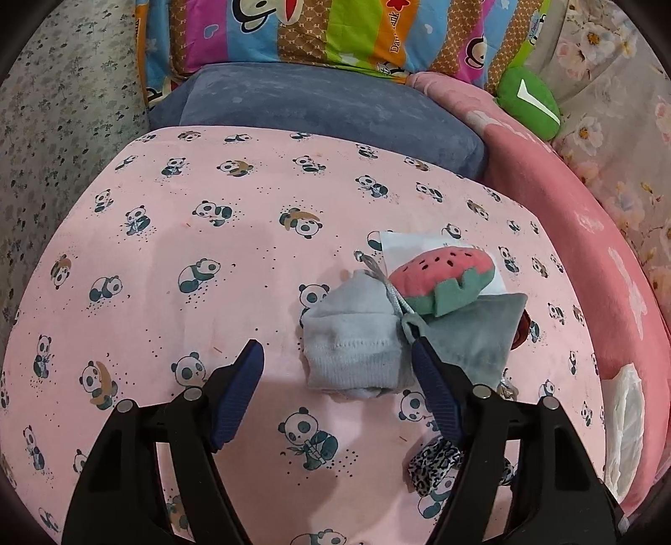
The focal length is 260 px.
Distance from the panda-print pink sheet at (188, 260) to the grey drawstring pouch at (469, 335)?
about 19.2 centimeters
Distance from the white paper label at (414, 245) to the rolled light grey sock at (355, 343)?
about 13.1 centimeters
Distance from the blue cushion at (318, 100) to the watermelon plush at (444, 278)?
about 40.6 centimeters
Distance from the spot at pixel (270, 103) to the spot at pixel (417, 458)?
about 47.4 centimeters
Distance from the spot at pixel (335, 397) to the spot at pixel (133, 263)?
about 17.4 centimeters
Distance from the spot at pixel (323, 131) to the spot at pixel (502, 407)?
about 43.2 centimeters
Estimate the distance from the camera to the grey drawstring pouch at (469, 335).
about 13.3 centimeters
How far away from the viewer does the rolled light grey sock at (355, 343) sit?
about 11.8 centimeters
